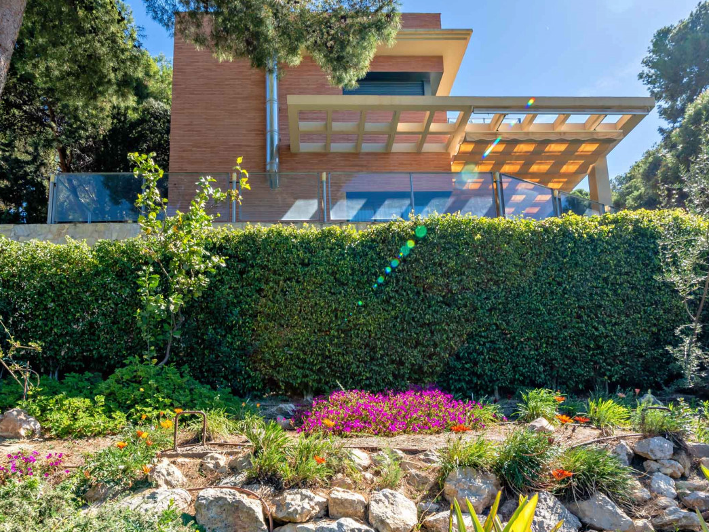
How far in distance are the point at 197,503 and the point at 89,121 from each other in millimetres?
13081

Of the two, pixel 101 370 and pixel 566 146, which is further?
pixel 566 146

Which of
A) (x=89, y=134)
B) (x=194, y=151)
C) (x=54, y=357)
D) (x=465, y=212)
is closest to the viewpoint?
(x=54, y=357)

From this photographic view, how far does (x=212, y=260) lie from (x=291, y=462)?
3197 mm

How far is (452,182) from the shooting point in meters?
9.73

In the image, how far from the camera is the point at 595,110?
12.3 m

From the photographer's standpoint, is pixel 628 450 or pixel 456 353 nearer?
pixel 628 450

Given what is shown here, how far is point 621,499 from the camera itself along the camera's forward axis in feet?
12.3

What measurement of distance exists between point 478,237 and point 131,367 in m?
4.78

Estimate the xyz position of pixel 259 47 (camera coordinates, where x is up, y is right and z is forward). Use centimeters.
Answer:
(347, -158, 834)

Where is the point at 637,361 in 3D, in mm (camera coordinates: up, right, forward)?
(-1317, 3738, 6630)

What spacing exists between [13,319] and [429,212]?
6.12 meters

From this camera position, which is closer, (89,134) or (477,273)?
(477,273)

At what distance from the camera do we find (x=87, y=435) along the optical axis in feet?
14.7

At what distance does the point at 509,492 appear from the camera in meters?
3.73

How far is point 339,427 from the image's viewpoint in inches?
190

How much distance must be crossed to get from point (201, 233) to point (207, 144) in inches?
313

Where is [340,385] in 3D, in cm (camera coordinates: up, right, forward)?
(-155, -19, 607)

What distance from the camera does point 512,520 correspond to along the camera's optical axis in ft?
7.98

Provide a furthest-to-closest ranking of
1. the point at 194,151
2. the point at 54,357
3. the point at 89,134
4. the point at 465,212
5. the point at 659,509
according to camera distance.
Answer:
the point at 89,134, the point at 194,151, the point at 465,212, the point at 54,357, the point at 659,509

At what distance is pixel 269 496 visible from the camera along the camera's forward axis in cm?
350

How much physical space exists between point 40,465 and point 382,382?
3.99 m

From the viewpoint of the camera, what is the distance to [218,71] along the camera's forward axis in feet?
45.1
